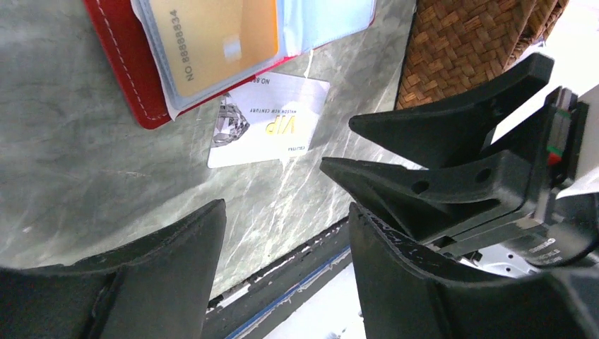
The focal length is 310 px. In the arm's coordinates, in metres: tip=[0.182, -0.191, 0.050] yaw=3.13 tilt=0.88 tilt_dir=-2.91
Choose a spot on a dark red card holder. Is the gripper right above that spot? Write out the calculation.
Dark red card holder: pixel (119, 30)
Spot straight below the gripper: (228, 168)
Offset right in the picture ≈ -0.035 m
Offset up in the picture ≈ 0.083 m
Picture right, in the arm's axes = (cos(yaw), sin(yaw)) = (cos(3.13), sin(3.13)) = (-1.000, 0.012)
Picture up, in the arm's axes = (-sin(yaw), cos(yaw)) = (-0.012, -1.000)
Move = offset right · picture right + offset up · picture up = -0.035 · (-1.000, 0.012) + 0.083 · (-0.012, -1.000) = (0.034, -0.083) m
New position = tip + move = (0.182, -0.191) + (0.034, -0.083) = (0.216, -0.274) m
Distance to move = √(0.034² + (-0.083)²) = 0.090 m
Lined up (within 0.02 m)? 0.090 ≥ 0.02, so no
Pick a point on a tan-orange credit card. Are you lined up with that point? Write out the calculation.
Tan-orange credit card: pixel (219, 34)
Spot straight below the gripper: (228, 168)
Offset right in the picture ≈ -0.002 m
Offset up in the picture ≈ 0.075 m
Picture right, in the arm's axes = (cos(yaw), sin(yaw)) = (cos(3.13), sin(3.13)) = (-1.000, 0.012)
Picture up, in the arm's axes = (-sin(yaw), cos(yaw)) = (-0.012, -1.000)
Move = offset right · picture right + offset up · picture up = -0.002 · (-1.000, 0.012) + 0.075 · (-0.012, -1.000) = (0.001, -0.075) m
New position = tip + move = (0.182, -0.191) + (0.001, -0.075) = (0.183, -0.266) m
Distance to move = √(0.001² + (-0.075)²) = 0.075 m
Lined up (within 0.02 m)? 0.075 ≥ 0.02, so no
